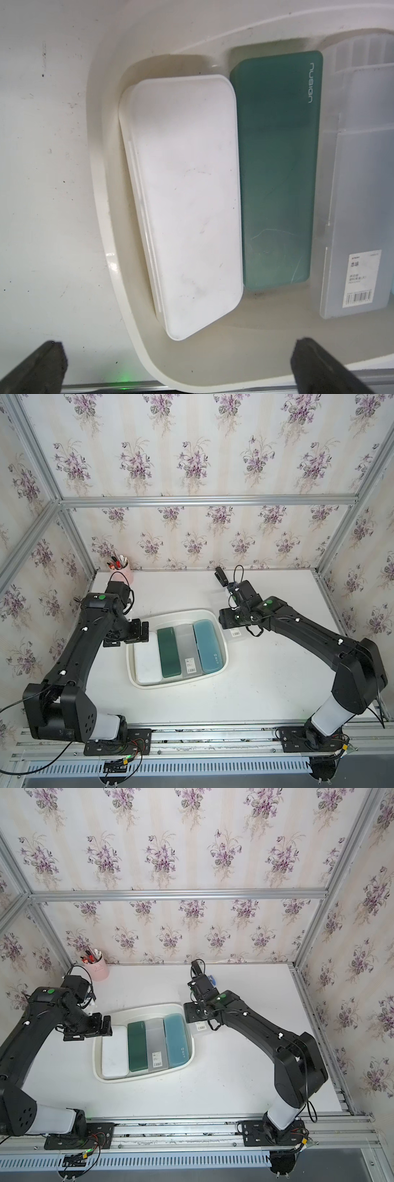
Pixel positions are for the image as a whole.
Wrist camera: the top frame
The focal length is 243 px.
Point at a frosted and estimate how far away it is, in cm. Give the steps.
Pixel: (371, 210)
Opposite edges: (348, 315), (381, 63)
Apparent span = √((381 − 348)² + (315 − 63)²) = 254 px
True span ≈ 21.1 cm
Distance = focal length × true span / apparent span = 243 × 21.1 / 254 = 20.2 cm
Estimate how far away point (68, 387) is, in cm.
29.6
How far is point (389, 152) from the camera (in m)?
0.202
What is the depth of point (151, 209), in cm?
18.0
